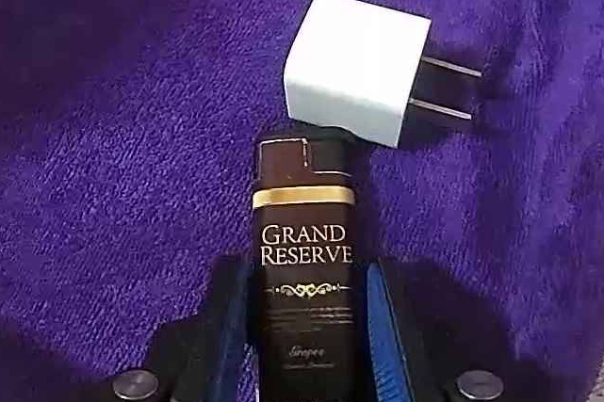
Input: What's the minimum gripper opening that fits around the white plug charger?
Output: Something like 1.2 inches.
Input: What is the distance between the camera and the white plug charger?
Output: Looks like 5.0 inches.
